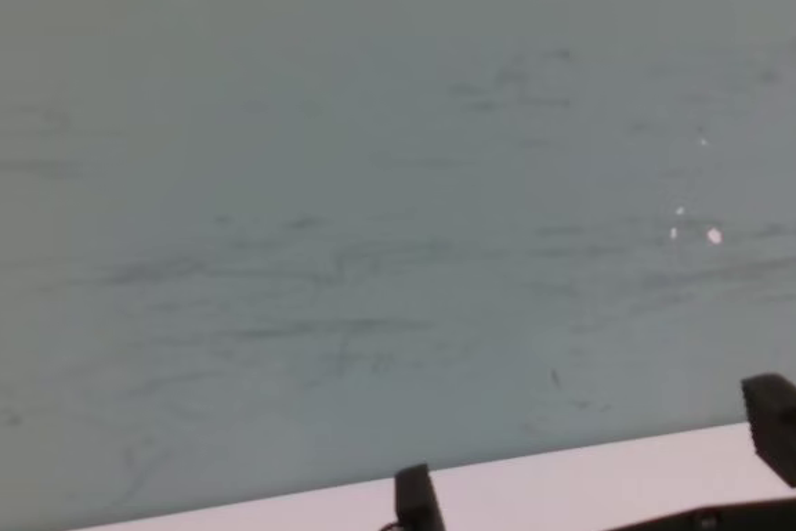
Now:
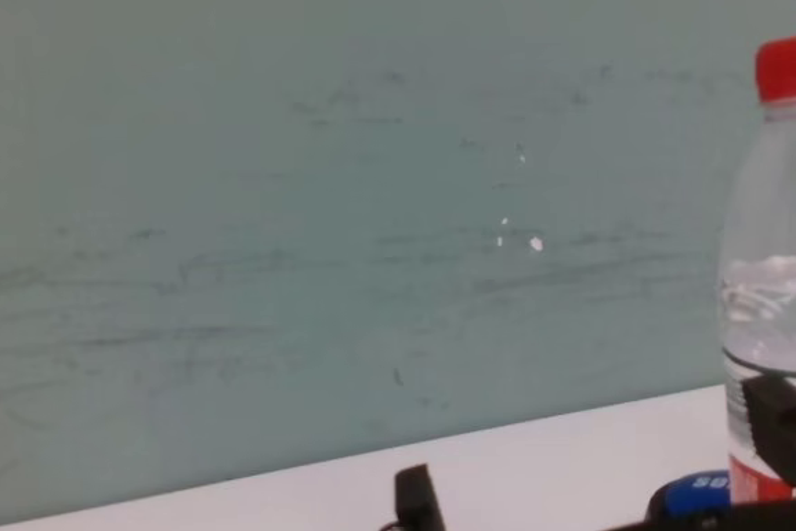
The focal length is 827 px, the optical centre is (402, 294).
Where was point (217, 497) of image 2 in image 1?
[368, 497]
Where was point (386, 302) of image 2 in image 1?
[545, 297]
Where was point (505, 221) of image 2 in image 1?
[680, 211]
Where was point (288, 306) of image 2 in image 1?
[442, 300]
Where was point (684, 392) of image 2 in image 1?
out of view
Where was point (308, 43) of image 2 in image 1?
[475, 19]
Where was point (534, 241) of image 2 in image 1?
[712, 233]
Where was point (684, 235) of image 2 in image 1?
out of view
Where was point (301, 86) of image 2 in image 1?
[466, 66]
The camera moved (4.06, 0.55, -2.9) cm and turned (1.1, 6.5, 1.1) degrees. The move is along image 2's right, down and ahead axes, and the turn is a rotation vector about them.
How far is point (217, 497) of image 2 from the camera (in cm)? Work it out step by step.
In image 1: (368, 497)
Lens distortion: small
With the camera's turn undone = (368, 497) rotated by (-1.1, -6.5, -1.1) degrees = (277, 518)
Disparity in x = 277 − 217 = 60 px
Pixels from centre = 277 − 402 = -125 px
Depth = (focal length × move right − pixels from centre × move ahead) ÷ disparity = (827 × 4.06 − (-125) × (-2.9)) ÷ 60 = (3357.62 − 362.5) ÷ 60 = 2995.12 ÷ 60 = 49.9 cm
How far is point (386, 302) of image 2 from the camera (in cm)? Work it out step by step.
In image 1: (545, 297)
Lens distortion: small
With the camera's turn undone = (545, 297) rotated by (-1.1, -6.5, -1.1) degrees = (450, 311)
Disparity in x = 450 − 386 = 64 px
Pixels from centre = 450 − 402 = 48 px
Depth = (focal length × move right − pixels from centre × move ahead) ÷ disparity = (827 × 4.06 − 48 × (-2.9)) ÷ 64 = (3357.62 − (-139.2)) ÷ 64 = 3496.82 ÷ 64 = 54.6 cm
